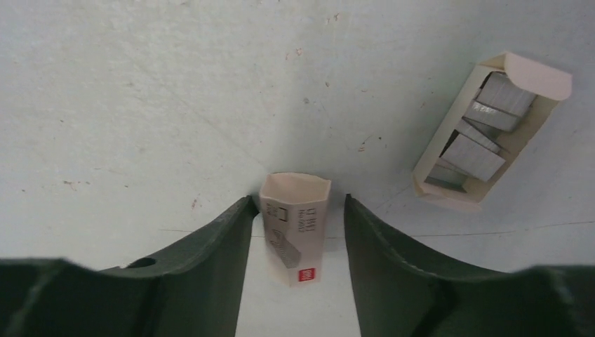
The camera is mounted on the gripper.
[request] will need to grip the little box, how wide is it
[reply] 2.7 centimetres
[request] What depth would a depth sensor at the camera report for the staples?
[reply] 12.6 centimetres
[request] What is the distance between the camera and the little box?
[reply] 13.3 centimetres
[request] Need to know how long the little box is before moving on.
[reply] 4.6 centimetres
